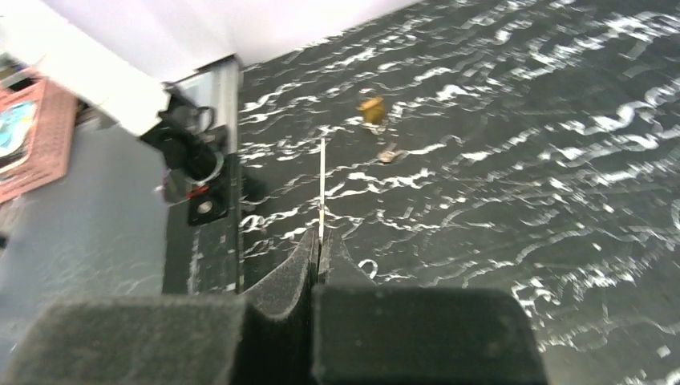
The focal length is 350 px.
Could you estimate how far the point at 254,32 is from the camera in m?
0.720

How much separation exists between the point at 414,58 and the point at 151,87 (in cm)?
40.8

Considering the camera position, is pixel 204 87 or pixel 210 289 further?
pixel 204 87

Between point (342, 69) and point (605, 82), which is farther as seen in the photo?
point (342, 69)

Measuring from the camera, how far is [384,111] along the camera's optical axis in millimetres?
544

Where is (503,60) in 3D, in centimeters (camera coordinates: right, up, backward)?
(24.9, 20.7, -52.8)

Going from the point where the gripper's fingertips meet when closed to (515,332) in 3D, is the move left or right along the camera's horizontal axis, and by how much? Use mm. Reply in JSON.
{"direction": "right", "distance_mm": 24}

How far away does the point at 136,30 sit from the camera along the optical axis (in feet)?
2.208

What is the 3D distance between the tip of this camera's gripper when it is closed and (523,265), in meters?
0.308

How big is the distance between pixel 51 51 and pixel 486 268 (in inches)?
20.84

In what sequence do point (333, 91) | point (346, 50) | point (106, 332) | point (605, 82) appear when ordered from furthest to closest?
point (346, 50), point (333, 91), point (605, 82), point (106, 332)

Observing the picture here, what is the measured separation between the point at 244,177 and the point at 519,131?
1.347 ft

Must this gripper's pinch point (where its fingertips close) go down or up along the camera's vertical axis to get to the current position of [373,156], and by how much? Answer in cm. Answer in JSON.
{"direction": "up", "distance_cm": 7.5}

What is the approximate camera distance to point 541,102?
0.469 metres

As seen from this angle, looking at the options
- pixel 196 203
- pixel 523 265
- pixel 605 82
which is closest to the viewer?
pixel 523 265

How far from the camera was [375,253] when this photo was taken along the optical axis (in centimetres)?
43.0

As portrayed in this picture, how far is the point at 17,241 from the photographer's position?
668 mm

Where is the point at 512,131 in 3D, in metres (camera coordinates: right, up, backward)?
(0.229, 0.085, -0.460)

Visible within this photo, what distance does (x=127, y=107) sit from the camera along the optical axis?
435 mm

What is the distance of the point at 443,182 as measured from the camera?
452 millimetres

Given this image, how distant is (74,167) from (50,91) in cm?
21.3

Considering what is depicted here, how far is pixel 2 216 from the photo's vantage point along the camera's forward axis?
72.4cm

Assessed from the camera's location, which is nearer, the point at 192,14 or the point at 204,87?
the point at 192,14

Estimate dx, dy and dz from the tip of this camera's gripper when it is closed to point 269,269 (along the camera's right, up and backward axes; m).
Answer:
(-0.087, -0.080, -0.315)

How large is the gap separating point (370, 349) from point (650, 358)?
0.405 meters

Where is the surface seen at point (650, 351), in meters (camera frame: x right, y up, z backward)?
(0.275, -0.138, -0.305)

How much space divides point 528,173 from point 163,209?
555mm
